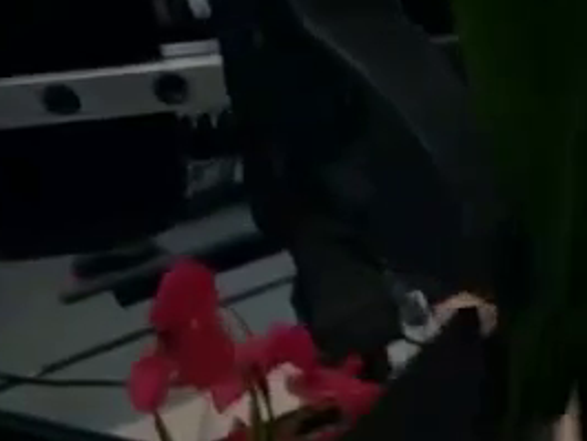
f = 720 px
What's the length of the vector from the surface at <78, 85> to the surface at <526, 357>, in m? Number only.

0.102

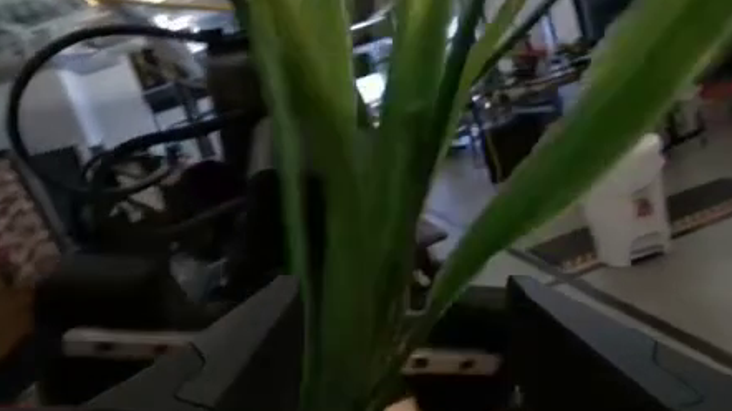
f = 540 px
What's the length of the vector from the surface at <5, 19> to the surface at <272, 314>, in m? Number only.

5.215

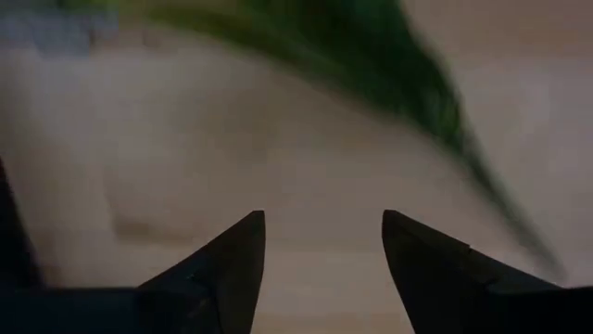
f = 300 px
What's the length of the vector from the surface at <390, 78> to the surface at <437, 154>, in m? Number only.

0.045

